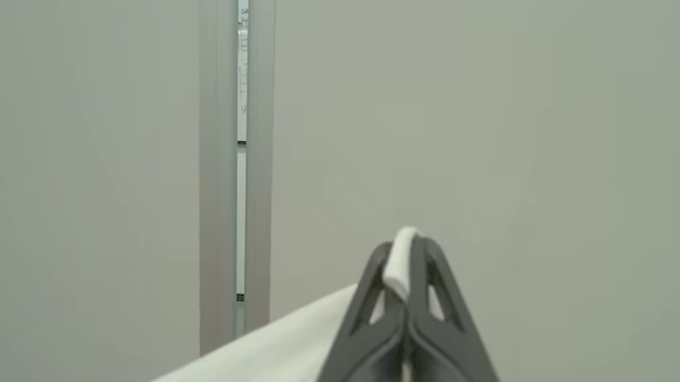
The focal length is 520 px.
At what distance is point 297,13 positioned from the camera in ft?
1.900

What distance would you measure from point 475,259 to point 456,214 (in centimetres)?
5.3

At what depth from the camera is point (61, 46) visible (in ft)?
2.071

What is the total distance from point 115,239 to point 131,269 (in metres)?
0.040

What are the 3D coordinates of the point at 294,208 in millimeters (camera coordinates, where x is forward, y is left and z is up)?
(591, 50, -20)

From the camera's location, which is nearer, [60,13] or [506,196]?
[506,196]

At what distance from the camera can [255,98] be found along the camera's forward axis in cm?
59.2

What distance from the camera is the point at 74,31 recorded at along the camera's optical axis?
2.059 feet

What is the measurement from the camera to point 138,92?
61.7cm

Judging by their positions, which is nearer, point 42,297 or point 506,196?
point 506,196

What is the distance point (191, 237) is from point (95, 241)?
0.117 meters

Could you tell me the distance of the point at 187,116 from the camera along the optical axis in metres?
0.607

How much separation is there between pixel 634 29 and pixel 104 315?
66.4cm

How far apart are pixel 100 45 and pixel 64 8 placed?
0.061 meters

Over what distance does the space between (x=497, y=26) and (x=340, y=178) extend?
9.07 inches

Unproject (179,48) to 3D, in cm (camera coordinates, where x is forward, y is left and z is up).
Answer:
(60.5, 17.6, 15.8)

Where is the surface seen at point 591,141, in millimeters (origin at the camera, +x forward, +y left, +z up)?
(521, -261, 52)

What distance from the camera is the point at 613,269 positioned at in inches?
20.50

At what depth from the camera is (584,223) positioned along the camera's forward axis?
0.525 meters

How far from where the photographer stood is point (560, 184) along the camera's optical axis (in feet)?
1.736

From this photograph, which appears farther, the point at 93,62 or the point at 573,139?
the point at 93,62
